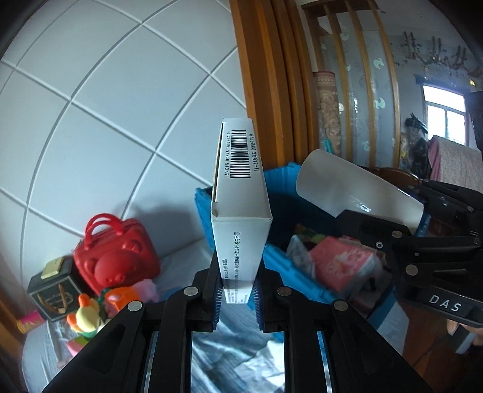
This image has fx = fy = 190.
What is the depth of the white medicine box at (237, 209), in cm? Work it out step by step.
Real size ≈ 2.0 cm
Endpoints: (211, 215), (269, 204)
Apparent size = √((269 - 211)² + (215 - 204)²) = 59 px
Depth = focal length × real size / apparent size = 190 × 2.0 / 59 = 6.4 cm
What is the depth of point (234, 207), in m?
0.062
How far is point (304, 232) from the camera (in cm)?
67.7
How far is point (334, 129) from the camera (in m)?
1.084
